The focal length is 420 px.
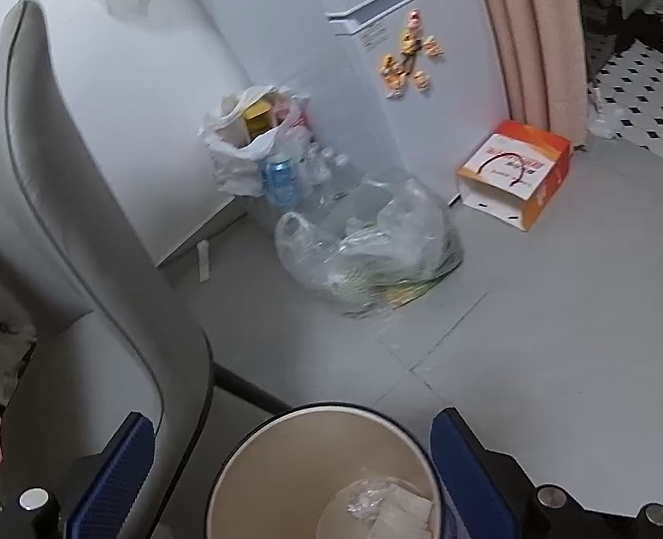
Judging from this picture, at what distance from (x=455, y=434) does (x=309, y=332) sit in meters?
0.898

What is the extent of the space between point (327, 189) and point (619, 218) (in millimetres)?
742

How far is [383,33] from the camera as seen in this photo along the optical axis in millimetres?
691

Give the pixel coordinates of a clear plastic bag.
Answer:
(372,250)

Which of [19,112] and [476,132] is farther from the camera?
[476,132]

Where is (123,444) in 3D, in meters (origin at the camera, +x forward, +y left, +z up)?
(0.086, 0.051, -0.043)

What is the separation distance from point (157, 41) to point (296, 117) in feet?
1.464

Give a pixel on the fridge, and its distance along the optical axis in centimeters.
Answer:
(412,5), 69.9 centimeters

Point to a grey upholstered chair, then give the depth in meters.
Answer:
(73, 216), 0.314 meters

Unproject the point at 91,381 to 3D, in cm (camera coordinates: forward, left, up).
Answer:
(52.0, 34.8, -15.9)

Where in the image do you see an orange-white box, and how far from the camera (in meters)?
(514, 175), 0.913 meters

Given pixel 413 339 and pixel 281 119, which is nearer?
pixel 413 339

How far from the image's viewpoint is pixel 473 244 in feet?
3.189

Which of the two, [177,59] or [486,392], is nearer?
[486,392]

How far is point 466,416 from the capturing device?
73.3 cm

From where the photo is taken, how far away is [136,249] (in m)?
0.407

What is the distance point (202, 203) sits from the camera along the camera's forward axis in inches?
49.60

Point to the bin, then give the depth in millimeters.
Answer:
(263,501), 434 millimeters

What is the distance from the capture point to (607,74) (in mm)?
1192

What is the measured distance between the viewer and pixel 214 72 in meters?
1.075

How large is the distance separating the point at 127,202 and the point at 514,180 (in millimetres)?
1041

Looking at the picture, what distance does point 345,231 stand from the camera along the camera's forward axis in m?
0.889
